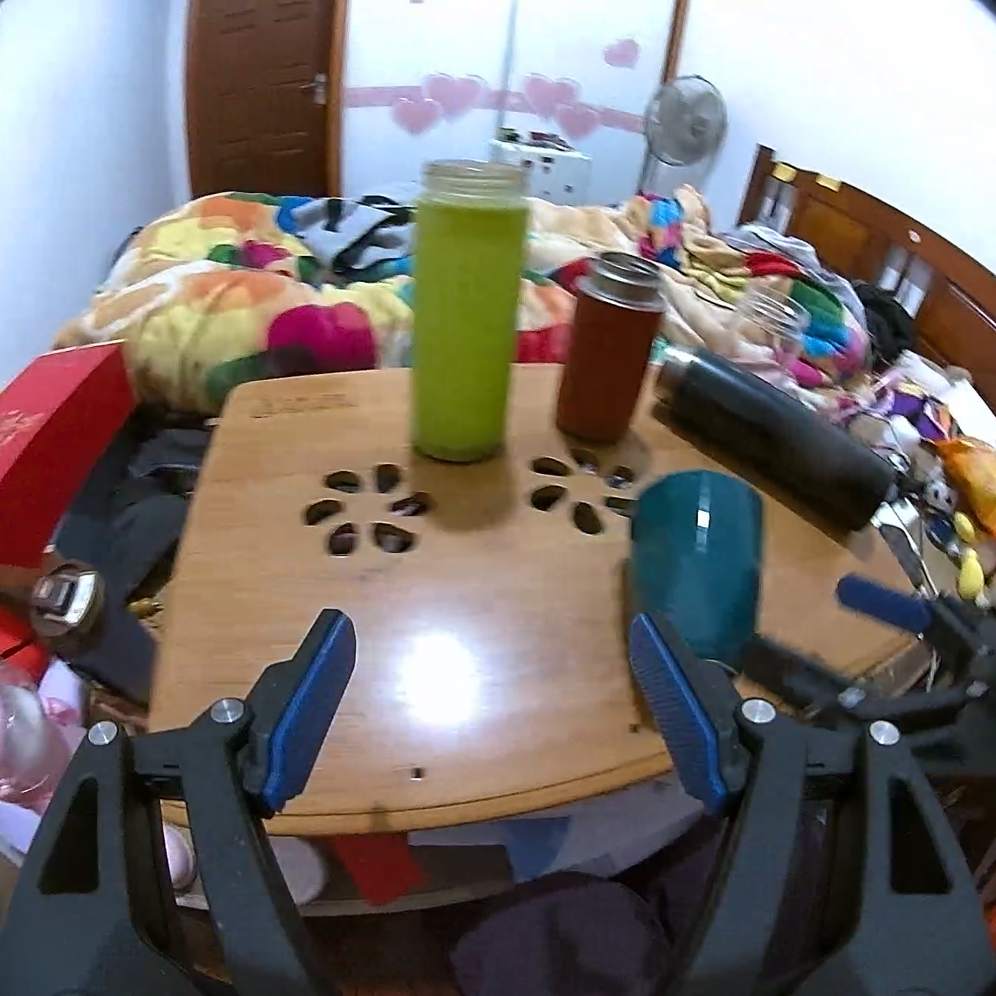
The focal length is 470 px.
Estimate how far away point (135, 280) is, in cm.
59.0
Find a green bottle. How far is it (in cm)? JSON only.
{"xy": [470, 205], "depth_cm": 19.2}
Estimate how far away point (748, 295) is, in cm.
33.3
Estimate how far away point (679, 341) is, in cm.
68.2
